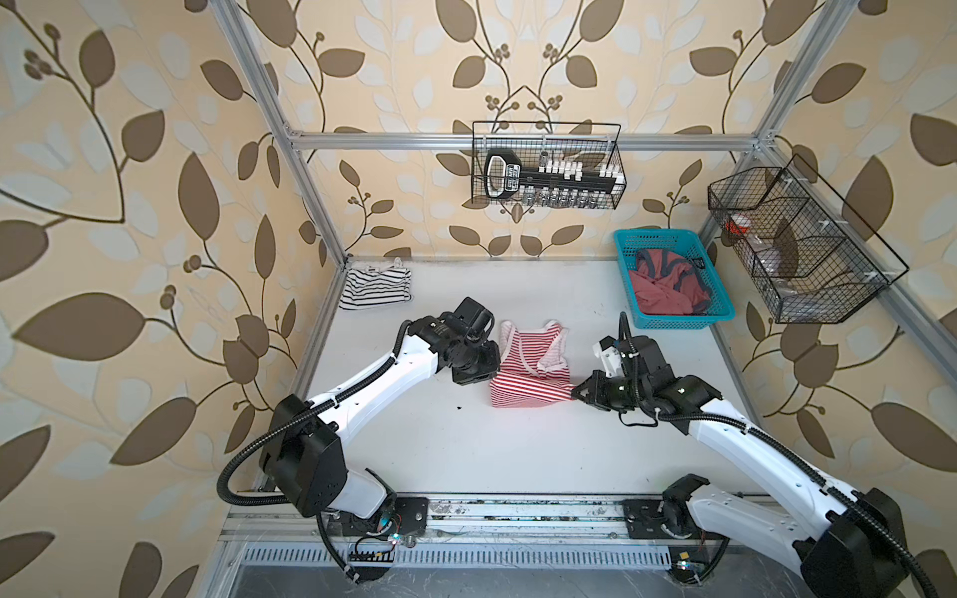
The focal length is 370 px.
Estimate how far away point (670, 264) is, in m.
1.098
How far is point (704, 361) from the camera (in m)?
0.988
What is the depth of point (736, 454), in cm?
49.9
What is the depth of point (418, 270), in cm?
120.6
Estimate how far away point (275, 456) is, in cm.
44.3
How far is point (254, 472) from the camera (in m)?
0.854
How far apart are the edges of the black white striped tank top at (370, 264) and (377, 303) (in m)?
0.163
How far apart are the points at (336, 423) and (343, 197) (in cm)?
83.2
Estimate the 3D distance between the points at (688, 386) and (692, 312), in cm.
54.1
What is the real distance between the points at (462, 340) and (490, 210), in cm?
61.4
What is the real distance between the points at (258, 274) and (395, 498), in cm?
58.7
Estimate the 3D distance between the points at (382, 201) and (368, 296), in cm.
28.7
